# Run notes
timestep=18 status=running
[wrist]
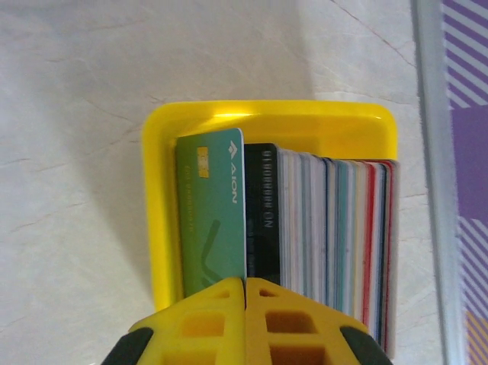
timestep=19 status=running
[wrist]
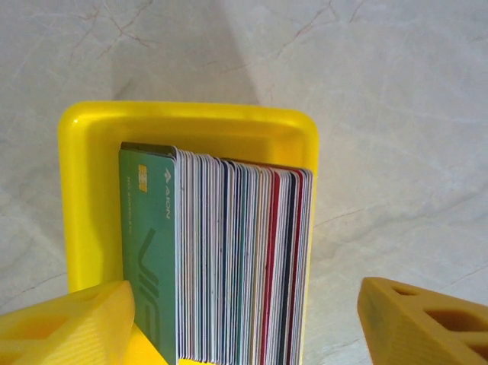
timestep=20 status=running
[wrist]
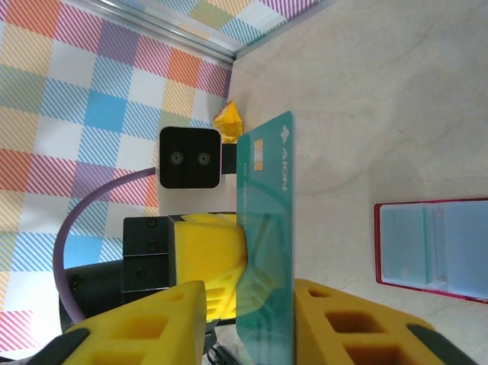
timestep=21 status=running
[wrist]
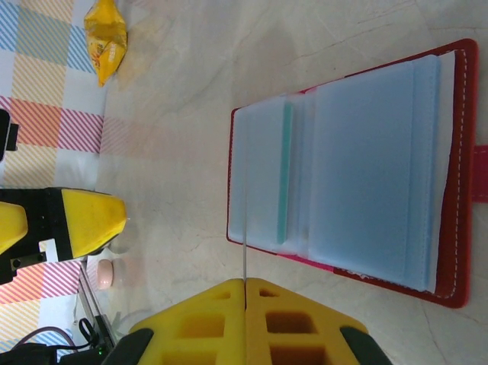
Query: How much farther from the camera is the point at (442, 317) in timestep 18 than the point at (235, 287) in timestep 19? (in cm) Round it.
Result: 8
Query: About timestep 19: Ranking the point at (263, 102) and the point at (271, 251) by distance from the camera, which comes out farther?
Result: point at (263, 102)
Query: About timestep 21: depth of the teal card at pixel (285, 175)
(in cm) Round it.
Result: 18
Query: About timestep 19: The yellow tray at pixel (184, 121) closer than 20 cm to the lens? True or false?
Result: True.
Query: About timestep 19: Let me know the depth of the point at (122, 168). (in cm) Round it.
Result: 13
